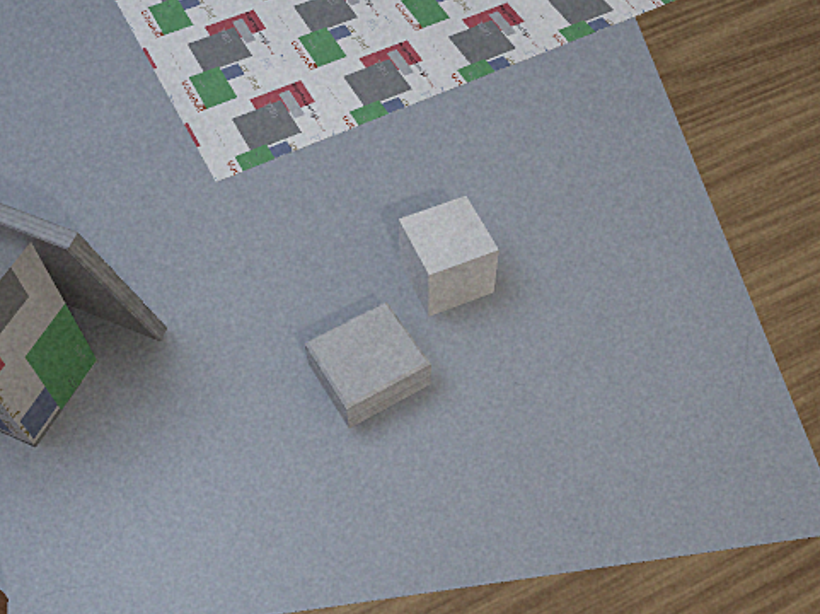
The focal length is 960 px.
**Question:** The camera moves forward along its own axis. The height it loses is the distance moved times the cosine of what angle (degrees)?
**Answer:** 33

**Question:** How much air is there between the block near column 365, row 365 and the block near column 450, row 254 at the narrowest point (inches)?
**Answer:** 0.6

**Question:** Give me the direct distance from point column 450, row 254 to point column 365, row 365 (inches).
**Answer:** 2.0

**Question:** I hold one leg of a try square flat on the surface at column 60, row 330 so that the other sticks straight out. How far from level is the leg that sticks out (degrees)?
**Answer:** 0

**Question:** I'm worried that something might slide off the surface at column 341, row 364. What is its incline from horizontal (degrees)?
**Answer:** 0

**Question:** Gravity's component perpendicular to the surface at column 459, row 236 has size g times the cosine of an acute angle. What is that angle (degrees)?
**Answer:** 0

